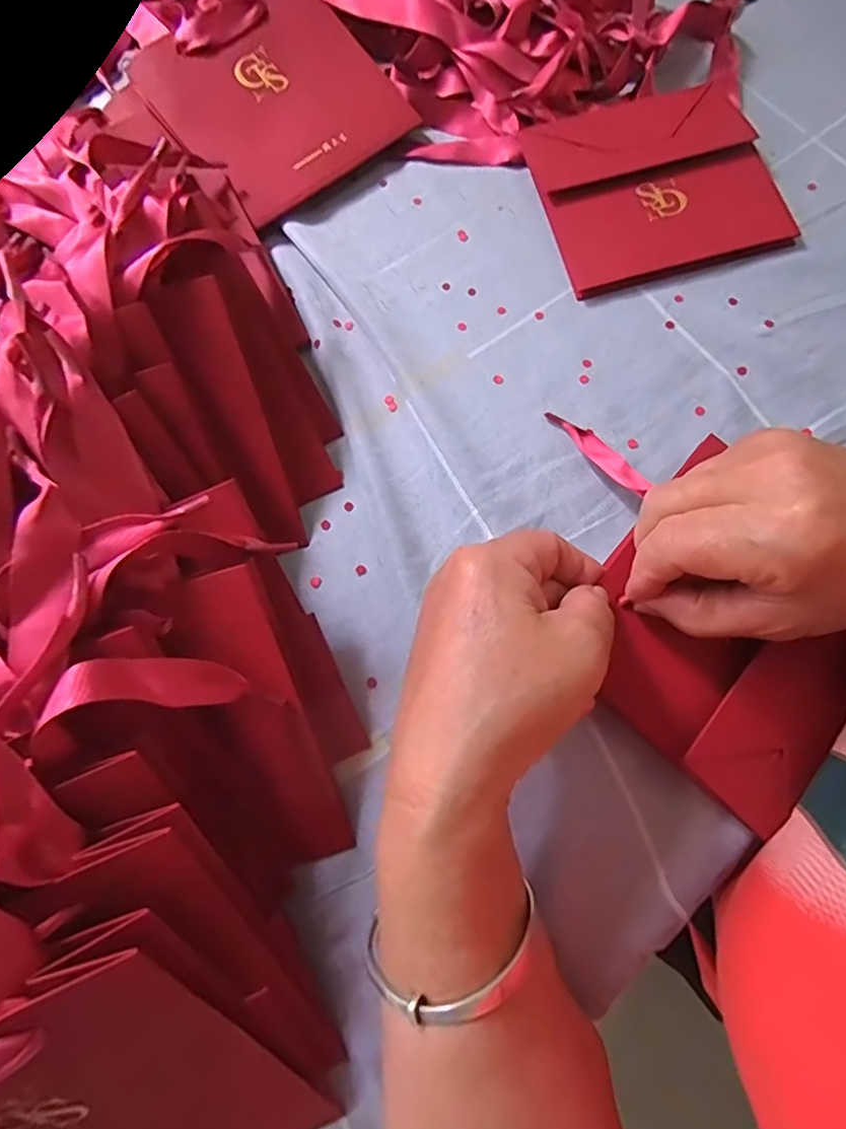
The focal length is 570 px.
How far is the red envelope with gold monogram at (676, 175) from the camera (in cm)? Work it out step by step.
Opposite edges: (546, 216), (763, 159)
True size ≈ 14.2 cm
Apparent size = √((763 - 546)² + (216 - 159)²) = 224 px
Depth = focal length · true size / apparent size = 570 · 14.2 / 224 = 36.1 cm
